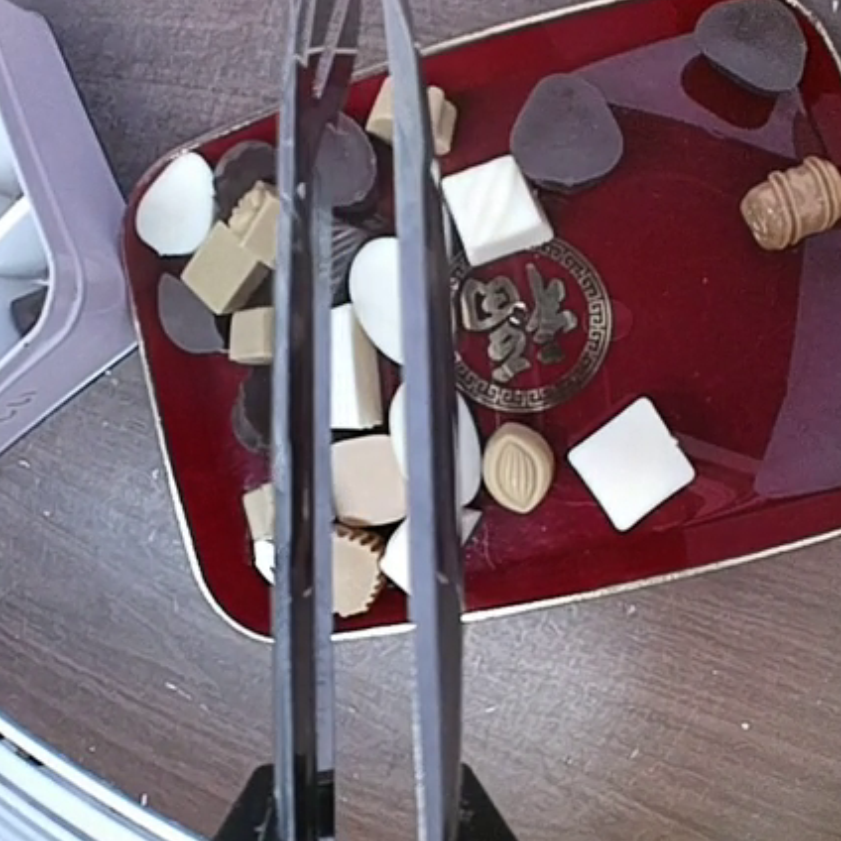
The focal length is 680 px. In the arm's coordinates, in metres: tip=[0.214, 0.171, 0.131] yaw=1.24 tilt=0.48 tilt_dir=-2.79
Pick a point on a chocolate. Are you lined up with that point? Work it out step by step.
Chocolate: pixel (566, 137)
Spot straight below the gripper: (474, 598)
Error right in the picture ≈ 0.029 m
Error up in the picture ≈ 0.133 m
Picture right, in the arm's axes = (cos(yaw), sin(yaw)) = (cos(1.24), sin(1.24)) = (0.325, 0.946)
Picture up, in the arm's axes = (-sin(yaw), cos(yaw)) = (-0.946, 0.325)
Move = error right · picture right + error up · picture up = 0.029 · (0.325, 0.946) + 0.133 · (-0.946, 0.325) = (-0.116, 0.071) m
Goal = tip + move = (0.214, 0.171) + (-0.116, 0.071) = (0.098, 0.242) m
Length of the move = √((-0.116)² + 0.071²) = 0.136 m
Lined up (within 0.02 m)? 0.136 ≥ 0.02, so no
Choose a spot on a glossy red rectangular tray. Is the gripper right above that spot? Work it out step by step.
Glossy red rectangular tray: pixel (786, 365)
Spot straight below the gripper: (474, 598)
Error right in the picture ≈ 0.095 m
Error up in the picture ≈ 0.068 m
Picture right, in the arm's axes = (cos(yaw), sin(yaw)) = (cos(1.24), sin(1.24)) = (0.325, 0.946)
Picture up, in the arm's axes = (-sin(yaw), cos(yaw)) = (-0.946, 0.325)
Move = error right · picture right + error up · picture up = 0.095 · (0.325, 0.946) + 0.068 · (-0.946, 0.325) = (-0.033, 0.112) m
Goal = tip + move = (0.214, 0.171) + (-0.033, 0.112) = (0.181, 0.283) m
Length of the move = √((-0.033)² + 0.112²) = 0.117 m
Lined up (within 0.02 m)? 0.117 ≥ 0.02, so no
